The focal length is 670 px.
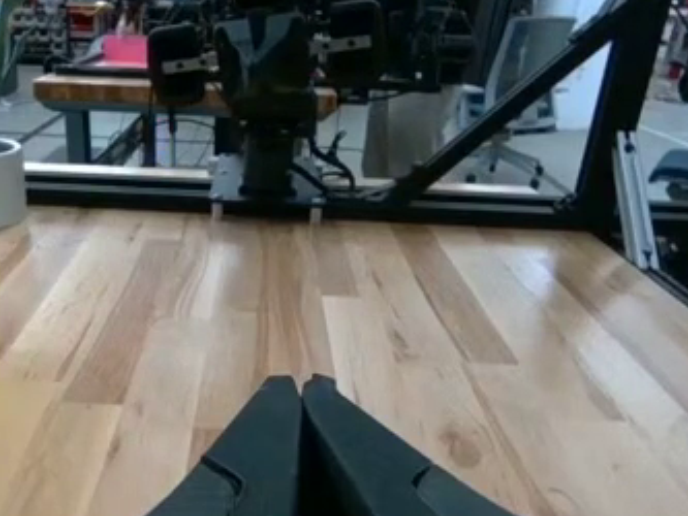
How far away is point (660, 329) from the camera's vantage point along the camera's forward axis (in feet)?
1.926

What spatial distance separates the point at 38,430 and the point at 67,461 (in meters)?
0.037

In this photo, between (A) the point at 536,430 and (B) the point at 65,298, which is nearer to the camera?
(A) the point at 536,430

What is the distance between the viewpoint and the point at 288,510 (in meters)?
0.064

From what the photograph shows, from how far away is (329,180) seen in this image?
2.755 ft

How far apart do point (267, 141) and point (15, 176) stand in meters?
0.283

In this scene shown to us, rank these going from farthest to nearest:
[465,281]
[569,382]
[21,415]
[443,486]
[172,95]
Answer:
[465,281] → [172,95] → [569,382] → [21,415] → [443,486]

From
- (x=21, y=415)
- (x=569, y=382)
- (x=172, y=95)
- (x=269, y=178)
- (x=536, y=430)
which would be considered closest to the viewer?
(x=21, y=415)

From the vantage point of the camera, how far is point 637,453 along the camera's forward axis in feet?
1.353

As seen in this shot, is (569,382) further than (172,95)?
No

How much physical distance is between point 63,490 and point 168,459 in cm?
5.8

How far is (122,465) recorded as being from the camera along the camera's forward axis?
1.125 feet

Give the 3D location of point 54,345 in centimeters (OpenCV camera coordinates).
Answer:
(-21.1, 6.4, 46.0)

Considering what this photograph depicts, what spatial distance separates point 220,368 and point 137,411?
7.5 cm

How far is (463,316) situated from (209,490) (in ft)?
1.717

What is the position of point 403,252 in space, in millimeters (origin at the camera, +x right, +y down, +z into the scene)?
(59, -4, 710)

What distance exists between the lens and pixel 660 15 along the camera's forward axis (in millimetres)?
767

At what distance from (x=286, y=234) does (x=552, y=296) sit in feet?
0.909

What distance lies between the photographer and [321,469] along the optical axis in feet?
0.271

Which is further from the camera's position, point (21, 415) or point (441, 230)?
point (441, 230)

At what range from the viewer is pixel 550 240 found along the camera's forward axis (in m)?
0.795

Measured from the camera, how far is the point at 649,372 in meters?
0.514

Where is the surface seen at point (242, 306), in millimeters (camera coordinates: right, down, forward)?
(-86, 41, 553)
